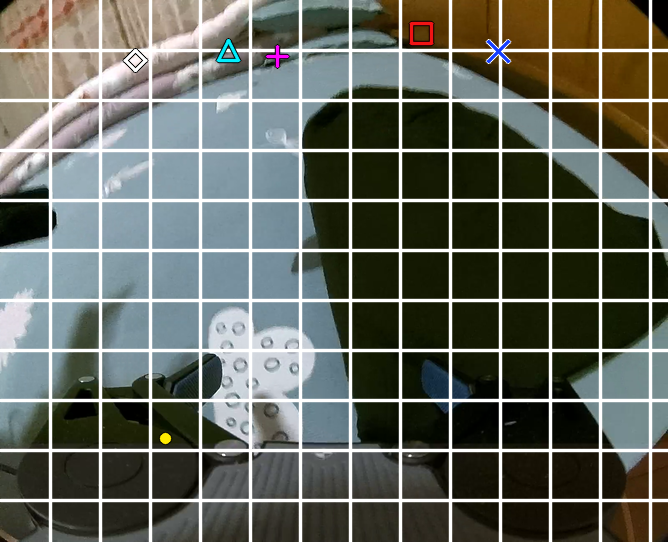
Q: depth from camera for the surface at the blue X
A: About 14.9in.
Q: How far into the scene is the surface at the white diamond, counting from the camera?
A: About 25.0in.
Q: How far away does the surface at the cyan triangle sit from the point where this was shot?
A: About 27.8in.
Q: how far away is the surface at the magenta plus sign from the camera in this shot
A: About 27.7in.
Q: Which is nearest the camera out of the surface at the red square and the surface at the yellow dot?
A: The surface at the yellow dot.
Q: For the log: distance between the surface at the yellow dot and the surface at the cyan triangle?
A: About 40.4in.
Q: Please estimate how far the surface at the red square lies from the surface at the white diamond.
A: About 33.3in.
